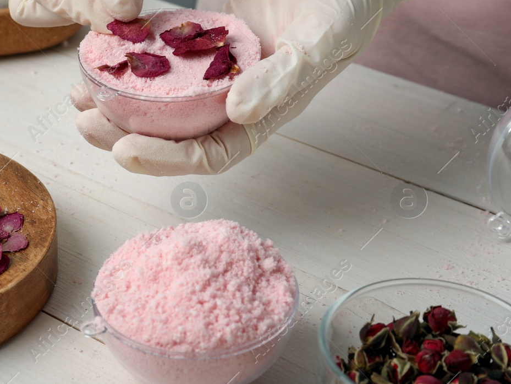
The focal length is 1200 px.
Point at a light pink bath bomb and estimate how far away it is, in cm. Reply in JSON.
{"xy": [196, 288], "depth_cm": 45.8}
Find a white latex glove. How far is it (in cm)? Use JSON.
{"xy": [306, 22], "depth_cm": 55.1}
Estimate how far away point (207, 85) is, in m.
0.52
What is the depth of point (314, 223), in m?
0.56
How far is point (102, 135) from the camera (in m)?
0.55
